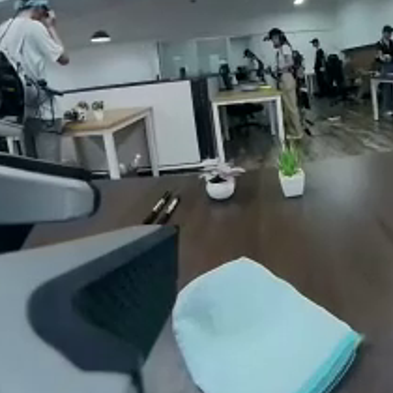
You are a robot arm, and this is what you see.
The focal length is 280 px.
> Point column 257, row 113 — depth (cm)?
431cm
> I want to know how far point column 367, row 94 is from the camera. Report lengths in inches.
168in
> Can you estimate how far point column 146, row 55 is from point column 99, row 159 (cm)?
232cm
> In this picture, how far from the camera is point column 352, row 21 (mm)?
3706mm
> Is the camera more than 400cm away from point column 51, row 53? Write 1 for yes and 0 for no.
0
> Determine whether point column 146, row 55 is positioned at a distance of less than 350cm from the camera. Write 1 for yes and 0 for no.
0
